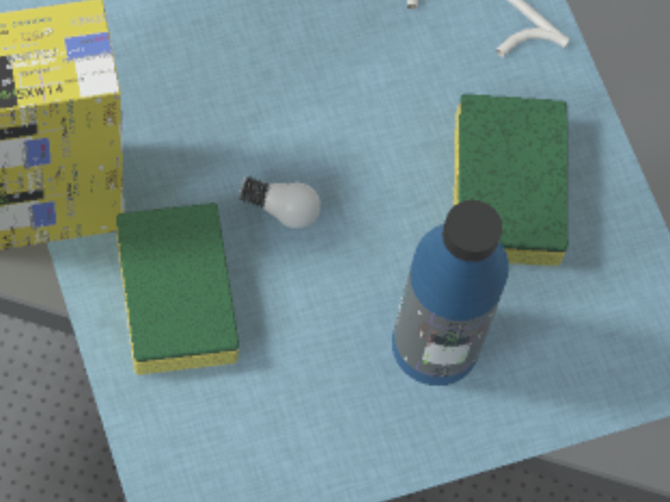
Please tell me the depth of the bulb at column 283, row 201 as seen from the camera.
About 1.29 m
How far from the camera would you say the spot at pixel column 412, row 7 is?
About 1.38 m
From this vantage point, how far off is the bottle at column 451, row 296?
About 1.16 m
